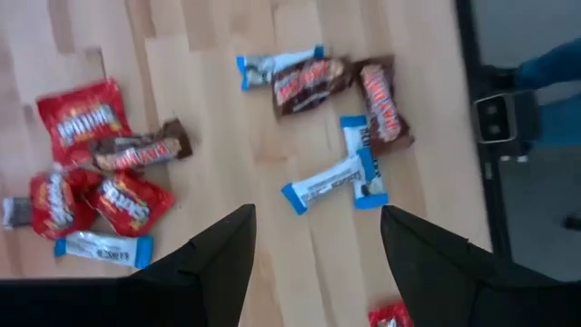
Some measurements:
Input: In the picture, is moving to the brown candy bar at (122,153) from the centre a move away from or towards the right edge?
Output: Away from
Input: Which way, left or right, is the wrong direction to pan the camera to centre the brown candy bar?
Output: Right
